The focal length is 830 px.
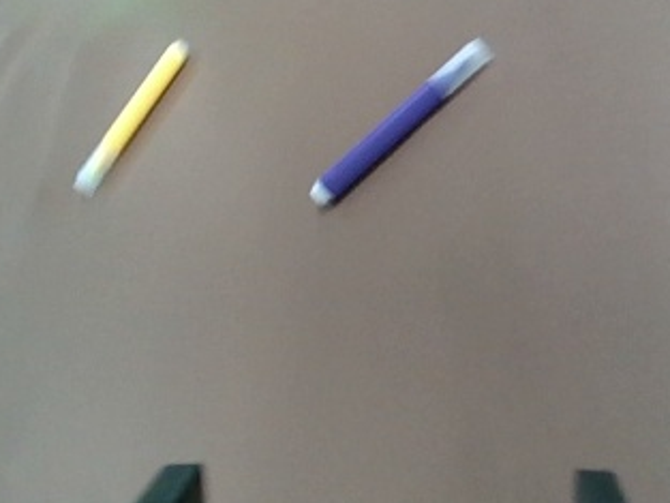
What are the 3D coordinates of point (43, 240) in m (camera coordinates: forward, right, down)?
(0.644, -0.211, -0.009)

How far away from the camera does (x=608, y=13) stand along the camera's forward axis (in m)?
0.444

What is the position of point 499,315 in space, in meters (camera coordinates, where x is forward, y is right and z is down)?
(0.391, 0.079, 0.030)

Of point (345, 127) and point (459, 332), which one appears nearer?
point (459, 332)

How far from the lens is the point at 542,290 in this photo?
38.5 centimetres

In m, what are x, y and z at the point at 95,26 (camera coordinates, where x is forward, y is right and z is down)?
(0.783, -0.217, -0.207)

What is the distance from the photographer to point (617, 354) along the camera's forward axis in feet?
1.141

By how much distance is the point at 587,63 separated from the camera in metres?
0.435

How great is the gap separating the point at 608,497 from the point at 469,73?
1.227 ft

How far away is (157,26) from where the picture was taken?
71.8 centimetres

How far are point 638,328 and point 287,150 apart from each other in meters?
0.269

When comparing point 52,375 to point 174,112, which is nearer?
point 52,375

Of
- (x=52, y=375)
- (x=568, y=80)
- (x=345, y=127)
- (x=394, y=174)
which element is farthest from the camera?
(x=52, y=375)

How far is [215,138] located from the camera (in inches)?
23.23

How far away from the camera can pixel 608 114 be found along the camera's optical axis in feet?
1.350

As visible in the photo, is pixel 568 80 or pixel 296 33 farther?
pixel 296 33

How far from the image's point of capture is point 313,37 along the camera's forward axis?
588 millimetres

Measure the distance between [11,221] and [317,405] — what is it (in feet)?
1.204

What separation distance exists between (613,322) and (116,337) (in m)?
0.317

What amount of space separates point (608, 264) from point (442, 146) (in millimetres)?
133

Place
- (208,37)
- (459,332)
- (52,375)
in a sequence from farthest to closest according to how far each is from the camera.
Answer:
(208,37) > (52,375) > (459,332)

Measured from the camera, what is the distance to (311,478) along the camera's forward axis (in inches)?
16.08

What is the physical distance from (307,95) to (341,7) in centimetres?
7.8
